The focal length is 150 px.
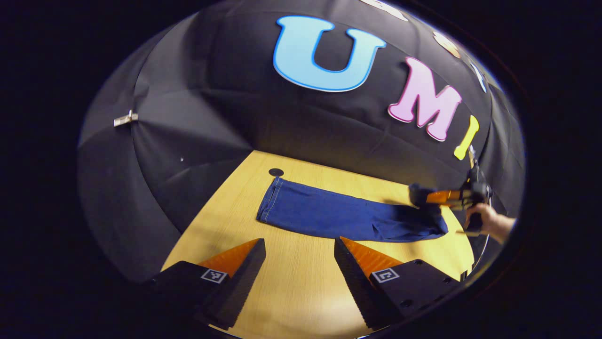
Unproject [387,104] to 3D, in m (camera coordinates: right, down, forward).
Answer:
(0.278, -0.247, 0.377)

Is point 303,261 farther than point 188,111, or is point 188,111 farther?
point 188,111

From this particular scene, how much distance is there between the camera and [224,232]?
28.2cm

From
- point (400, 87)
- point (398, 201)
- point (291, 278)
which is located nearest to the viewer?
point (291, 278)

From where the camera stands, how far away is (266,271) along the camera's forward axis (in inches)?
8.89

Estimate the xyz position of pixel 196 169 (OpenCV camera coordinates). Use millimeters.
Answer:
(-407, -14, 488)

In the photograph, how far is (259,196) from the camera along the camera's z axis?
417mm

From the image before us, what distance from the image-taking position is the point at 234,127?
1.714 ft

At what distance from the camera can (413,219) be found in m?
0.419

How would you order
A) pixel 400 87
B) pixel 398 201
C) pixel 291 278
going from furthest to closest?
1. pixel 398 201
2. pixel 400 87
3. pixel 291 278

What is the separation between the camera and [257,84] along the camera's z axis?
1.252 ft

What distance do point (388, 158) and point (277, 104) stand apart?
48.9 centimetres

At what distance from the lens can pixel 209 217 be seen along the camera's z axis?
30.4 cm

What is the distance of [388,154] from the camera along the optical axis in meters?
0.529

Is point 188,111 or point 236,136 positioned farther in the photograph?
point 236,136

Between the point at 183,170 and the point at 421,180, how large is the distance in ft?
3.622

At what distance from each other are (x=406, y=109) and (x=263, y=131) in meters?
0.526

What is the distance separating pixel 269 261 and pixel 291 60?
564 millimetres

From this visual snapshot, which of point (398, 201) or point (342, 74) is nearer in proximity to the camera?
point (342, 74)

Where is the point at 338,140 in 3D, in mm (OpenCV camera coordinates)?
(140, -131, 525)

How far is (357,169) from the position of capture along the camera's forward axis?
62.8 cm

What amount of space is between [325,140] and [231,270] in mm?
522

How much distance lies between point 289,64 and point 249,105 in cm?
21.1
